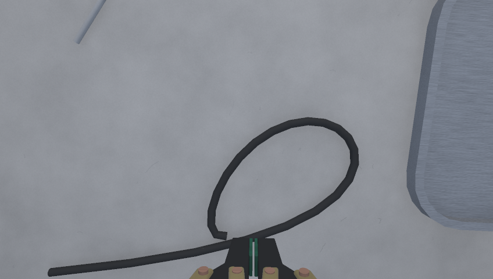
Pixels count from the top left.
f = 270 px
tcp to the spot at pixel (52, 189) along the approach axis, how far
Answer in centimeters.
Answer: Roughly 6.5cm.
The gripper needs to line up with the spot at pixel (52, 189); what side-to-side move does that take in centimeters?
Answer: My estimate is 16.7cm left.
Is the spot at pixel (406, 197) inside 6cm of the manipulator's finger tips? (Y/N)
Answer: N
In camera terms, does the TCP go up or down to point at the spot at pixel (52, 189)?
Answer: Direction: up.
